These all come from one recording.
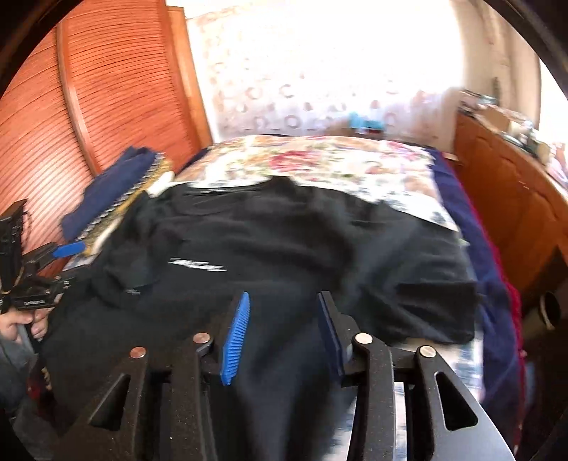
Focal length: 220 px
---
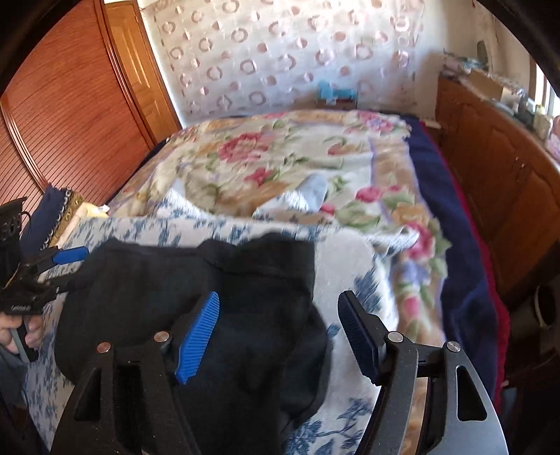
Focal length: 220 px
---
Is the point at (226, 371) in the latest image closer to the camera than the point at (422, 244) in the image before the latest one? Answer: Yes.
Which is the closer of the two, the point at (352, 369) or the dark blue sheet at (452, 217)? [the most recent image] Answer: The point at (352, 369).
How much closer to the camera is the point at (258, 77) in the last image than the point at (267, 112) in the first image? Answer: 32 cm.
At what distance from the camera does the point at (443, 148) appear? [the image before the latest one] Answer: Around 139 cm.
